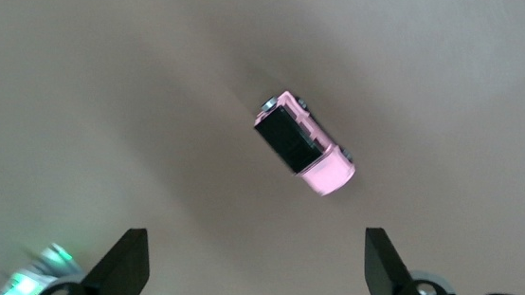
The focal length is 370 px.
Q: Say whether the jeep at (303, 143) is left of the gripper.
A: Yes
B: No
A: B
Q: distance camera the jeep at (303, 143)
A: 203mm
B: 1223mm
C: 369mm
D: 672mm
A: C
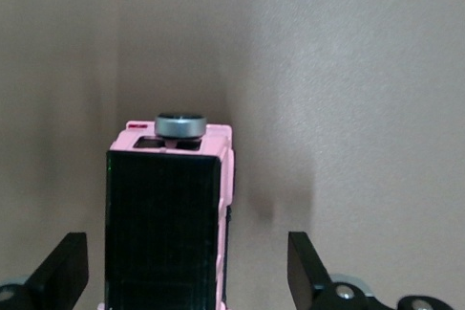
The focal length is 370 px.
Q: distance camera the silver round knob at (179, 124)
A: 33mm
B: 138mm
C: 67mm
D: 16mm
A: B
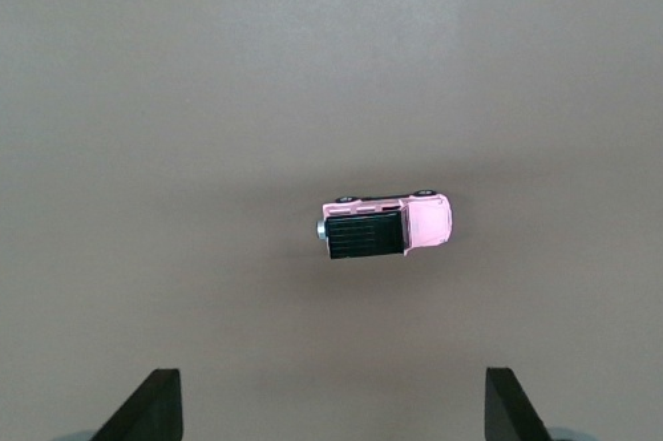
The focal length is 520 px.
Q: distance camera the jeep at (383, 226)
A: 225mm
B: 455mm
A: B
